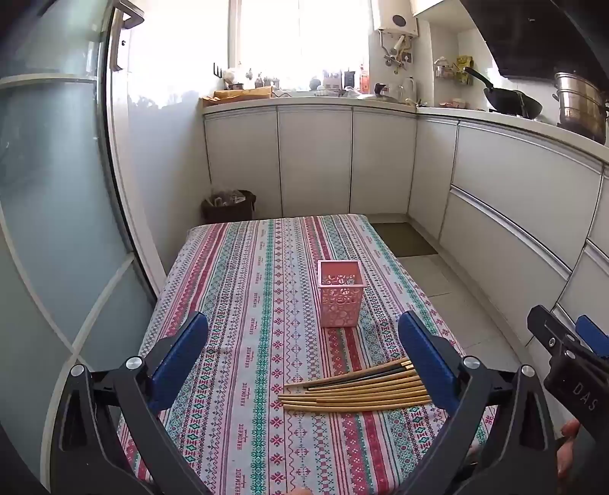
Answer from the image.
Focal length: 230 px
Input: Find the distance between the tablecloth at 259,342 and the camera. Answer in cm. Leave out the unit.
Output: 39.0
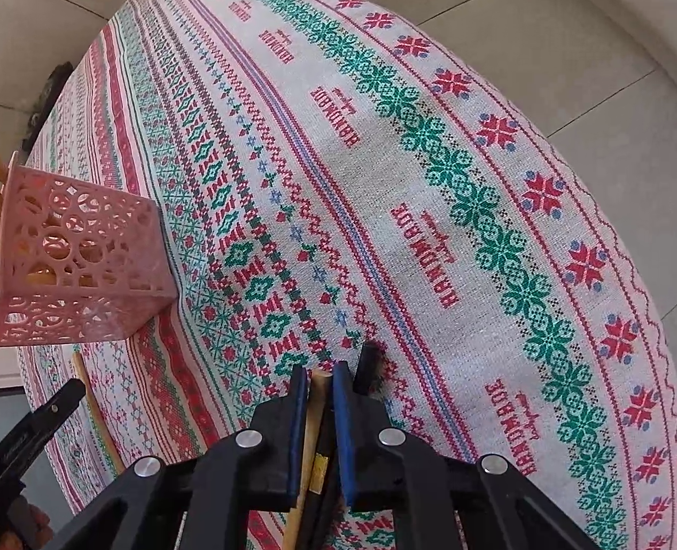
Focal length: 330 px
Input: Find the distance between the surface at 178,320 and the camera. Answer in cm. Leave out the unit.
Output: 16.3
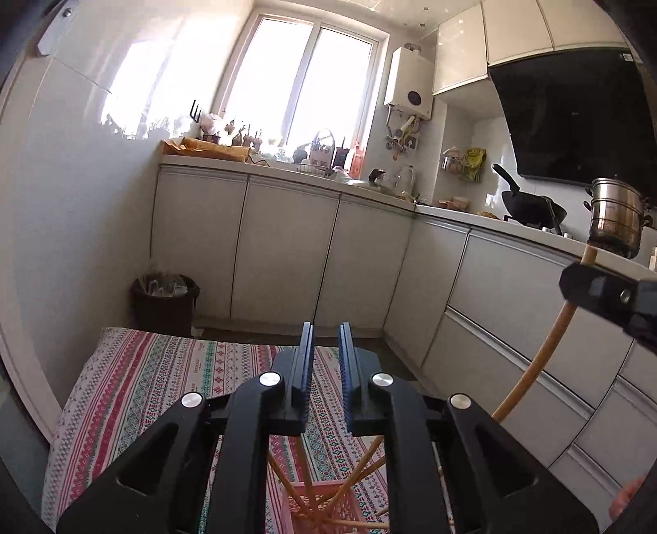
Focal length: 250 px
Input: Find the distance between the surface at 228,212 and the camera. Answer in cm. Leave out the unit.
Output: 97.7
